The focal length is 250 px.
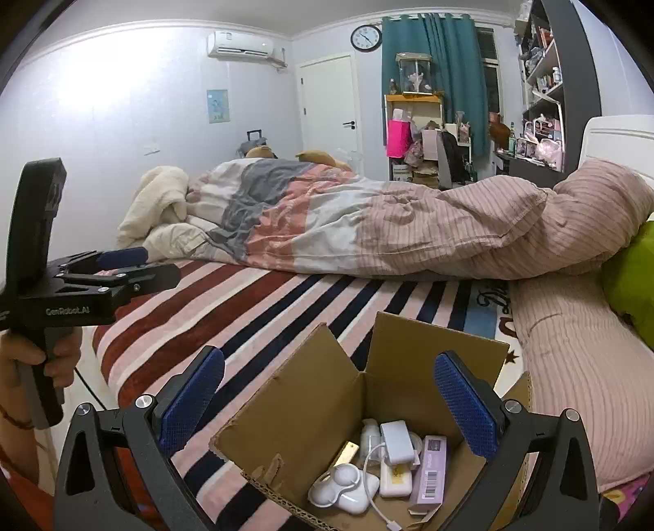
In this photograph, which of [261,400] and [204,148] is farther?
[204,148]

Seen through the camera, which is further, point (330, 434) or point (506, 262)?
point (506, 262)

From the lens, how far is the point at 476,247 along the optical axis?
0.399 meters

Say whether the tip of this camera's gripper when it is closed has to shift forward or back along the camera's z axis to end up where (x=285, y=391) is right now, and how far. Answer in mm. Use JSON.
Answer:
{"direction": "forward", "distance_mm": 50}

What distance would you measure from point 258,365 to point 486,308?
45.6cm

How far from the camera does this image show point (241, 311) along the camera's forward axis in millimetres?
508

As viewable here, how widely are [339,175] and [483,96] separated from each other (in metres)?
2.323

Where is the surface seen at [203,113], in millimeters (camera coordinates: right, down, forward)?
(-1267, -1701, 1953)

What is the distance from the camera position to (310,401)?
0.636 ft

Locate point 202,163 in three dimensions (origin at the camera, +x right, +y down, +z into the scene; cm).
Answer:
(-126.8, -118.1, 216.1)

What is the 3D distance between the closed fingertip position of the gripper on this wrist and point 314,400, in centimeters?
9.6

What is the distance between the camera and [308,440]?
18.7 cm

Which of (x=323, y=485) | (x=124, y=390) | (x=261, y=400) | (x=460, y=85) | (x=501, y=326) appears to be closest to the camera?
(x=261, y=400)

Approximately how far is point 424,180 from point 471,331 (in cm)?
242.4

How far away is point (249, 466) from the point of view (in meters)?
0.136

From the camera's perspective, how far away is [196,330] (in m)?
0.458

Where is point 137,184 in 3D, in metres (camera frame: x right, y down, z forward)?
(-1.685, -0.844, 1.662)

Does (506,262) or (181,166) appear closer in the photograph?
(506,262)

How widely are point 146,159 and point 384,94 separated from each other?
2.533 meters

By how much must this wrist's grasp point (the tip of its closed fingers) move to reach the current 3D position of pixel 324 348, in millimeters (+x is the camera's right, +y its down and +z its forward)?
(-3, 25, 90)

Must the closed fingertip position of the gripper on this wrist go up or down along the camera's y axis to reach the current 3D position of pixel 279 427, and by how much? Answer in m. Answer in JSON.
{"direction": "down", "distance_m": 0.078}

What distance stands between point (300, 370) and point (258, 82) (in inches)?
132.16

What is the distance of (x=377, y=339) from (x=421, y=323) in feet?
0.147

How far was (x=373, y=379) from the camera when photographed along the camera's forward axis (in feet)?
0.789

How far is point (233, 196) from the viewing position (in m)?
0.772

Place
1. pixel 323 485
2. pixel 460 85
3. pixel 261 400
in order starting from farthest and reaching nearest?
pixel 460 85
pixel 323 485
pixel 261 400

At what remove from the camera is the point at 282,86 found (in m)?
2.616
